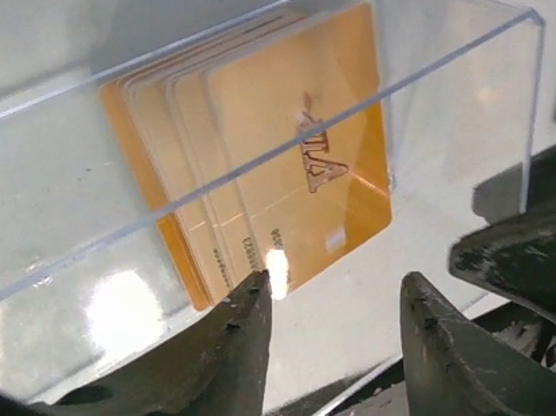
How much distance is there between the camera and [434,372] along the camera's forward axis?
0.302ft

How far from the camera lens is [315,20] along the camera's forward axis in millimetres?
157

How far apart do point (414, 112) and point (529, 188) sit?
0.060m

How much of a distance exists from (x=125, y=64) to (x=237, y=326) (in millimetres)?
80

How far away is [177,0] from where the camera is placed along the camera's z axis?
15.1 cm

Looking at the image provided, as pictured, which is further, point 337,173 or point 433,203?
point 433,203

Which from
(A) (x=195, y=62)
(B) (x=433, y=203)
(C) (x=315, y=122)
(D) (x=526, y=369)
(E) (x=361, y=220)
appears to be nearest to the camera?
(D) (x=526, y=369)

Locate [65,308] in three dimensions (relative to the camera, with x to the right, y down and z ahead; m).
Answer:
(-0.062, 0.030, 0.178)

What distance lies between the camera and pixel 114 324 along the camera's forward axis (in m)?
0.191

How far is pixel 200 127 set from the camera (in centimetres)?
15.6

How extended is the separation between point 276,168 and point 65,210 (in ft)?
0.191

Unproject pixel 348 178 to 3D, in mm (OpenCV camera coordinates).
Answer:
(24, -10, 191)

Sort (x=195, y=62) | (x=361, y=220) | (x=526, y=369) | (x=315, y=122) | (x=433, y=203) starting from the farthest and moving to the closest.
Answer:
(x=433, y=203) → (x=361, y=220) → (x=315, y=122) → (x=195, y=62) → (x=526, y=369)

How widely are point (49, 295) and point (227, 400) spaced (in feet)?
0.329

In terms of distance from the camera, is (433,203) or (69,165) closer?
(69,165)

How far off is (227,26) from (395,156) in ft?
0.305

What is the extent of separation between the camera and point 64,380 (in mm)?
191

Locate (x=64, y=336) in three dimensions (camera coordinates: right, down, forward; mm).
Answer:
(-64, 39, 183)

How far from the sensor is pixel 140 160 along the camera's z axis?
0.520 ft

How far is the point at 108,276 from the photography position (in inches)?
7.12

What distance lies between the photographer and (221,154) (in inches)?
6.39

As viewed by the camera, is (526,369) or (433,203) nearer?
(526,369)

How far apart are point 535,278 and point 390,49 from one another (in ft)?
0.300
